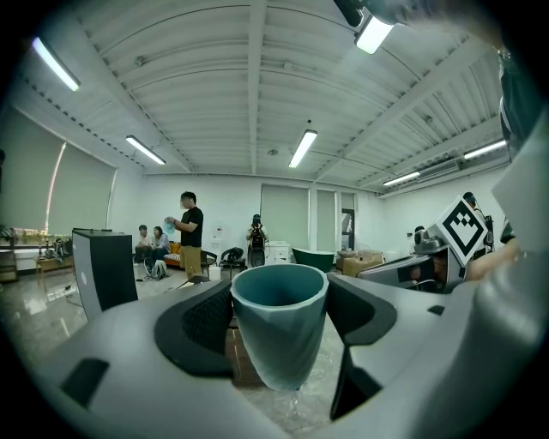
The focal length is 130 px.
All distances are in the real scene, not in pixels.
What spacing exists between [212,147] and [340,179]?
3817 mm

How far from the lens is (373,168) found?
2973 mm

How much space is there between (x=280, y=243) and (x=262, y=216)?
35.86 inches

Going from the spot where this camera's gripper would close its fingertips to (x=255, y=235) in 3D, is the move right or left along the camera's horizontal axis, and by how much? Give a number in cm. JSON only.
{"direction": "left", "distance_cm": 42.6}

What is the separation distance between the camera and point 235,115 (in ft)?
5.432

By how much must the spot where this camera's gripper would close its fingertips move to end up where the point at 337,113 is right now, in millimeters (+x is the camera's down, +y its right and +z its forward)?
(-1601, 918, 1402)

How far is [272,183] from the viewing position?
380.8 cm

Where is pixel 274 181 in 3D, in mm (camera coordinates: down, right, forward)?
(-1086, -38, 3823)

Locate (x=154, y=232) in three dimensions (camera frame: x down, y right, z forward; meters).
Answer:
(0.370, -2.844, 2.395)

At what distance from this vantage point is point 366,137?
1.725m

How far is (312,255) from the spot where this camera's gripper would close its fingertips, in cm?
326.4

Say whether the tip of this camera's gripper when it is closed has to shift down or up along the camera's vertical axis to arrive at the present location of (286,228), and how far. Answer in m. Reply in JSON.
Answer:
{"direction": "down", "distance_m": 0.285}

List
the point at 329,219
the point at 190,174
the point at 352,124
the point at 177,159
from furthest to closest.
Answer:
the point at 329,219 > the point at 190,174 > the point at 177,159 > the point at 352,124

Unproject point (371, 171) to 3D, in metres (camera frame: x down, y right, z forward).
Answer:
(-1.343, 2.776, 3.142)

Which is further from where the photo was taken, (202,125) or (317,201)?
(317,201)

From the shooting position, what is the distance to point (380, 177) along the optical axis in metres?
3.086

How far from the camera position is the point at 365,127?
1655 millimetres

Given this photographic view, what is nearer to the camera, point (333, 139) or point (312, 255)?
point (333, 139)

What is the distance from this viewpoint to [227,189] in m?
3.518

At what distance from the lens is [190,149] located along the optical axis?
2.454m

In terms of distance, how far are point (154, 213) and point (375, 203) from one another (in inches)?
299.37

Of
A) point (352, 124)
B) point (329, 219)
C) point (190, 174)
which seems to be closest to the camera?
point (352, 124)

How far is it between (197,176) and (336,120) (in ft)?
12.099

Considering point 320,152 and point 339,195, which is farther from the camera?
point 339,195

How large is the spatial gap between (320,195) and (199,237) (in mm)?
3690

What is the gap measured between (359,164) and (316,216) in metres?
1.938

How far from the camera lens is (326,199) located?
414.7 cm
